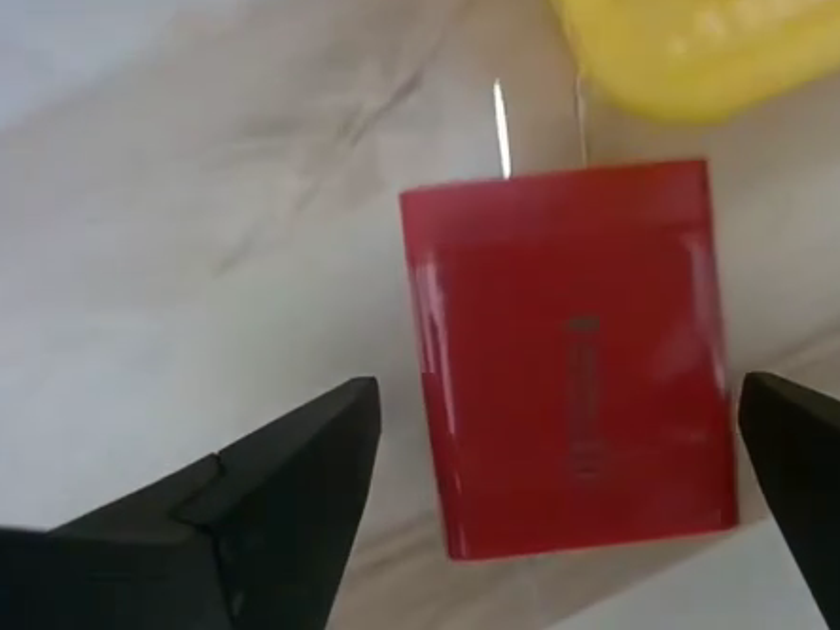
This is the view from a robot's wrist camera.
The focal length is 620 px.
Q1. From this view, does the red block near (566,356) appear wider than 85 mm? True or false?
A1. False

Q2. Does the red block near (566,356) appear to the left or to the right of the yellow tray near (791,17) in the frame?
A2. Left

Q3. The yellow tray near (791,17) is the goal; which way does the red block near (566,356) move relative to the camera: farther or closer?
A3. Closer

Q4. Using the yellow tray near (791,17) as the anchor, which vertical direction in the image is the red block near (566,356)? Answer up or down.
A4. Down

